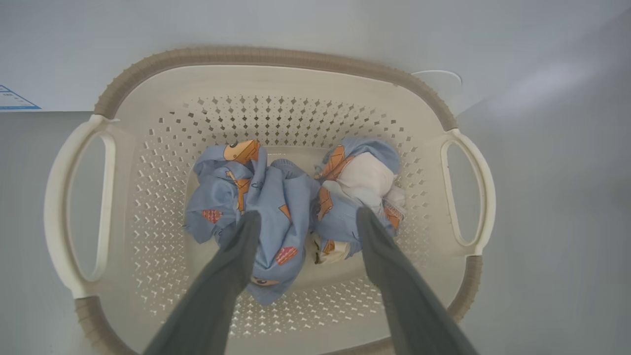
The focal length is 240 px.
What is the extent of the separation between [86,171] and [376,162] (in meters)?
0.328

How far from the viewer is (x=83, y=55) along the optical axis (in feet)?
0.588

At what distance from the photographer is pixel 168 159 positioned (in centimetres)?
22.6

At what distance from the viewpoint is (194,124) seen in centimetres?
23.7

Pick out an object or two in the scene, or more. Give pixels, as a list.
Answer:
- small blue label (13, 99)

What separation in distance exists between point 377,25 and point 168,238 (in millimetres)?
260

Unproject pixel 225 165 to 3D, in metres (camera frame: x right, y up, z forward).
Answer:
(-0.092, 0.026, 0.247)

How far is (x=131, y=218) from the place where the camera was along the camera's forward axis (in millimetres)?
184

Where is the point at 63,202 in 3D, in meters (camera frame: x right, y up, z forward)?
(-0.144, -0.006, 0.132)

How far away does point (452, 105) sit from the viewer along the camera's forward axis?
31.6cm

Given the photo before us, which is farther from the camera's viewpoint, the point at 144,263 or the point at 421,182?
the point at 421,182

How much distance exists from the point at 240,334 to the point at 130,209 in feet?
0.429

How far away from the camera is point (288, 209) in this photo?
8.57 inches

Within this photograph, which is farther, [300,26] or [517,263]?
[517,263]

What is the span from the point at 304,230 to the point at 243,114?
0.134 meters

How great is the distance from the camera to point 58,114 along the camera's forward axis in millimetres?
266

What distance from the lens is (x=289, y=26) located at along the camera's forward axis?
0.174 m
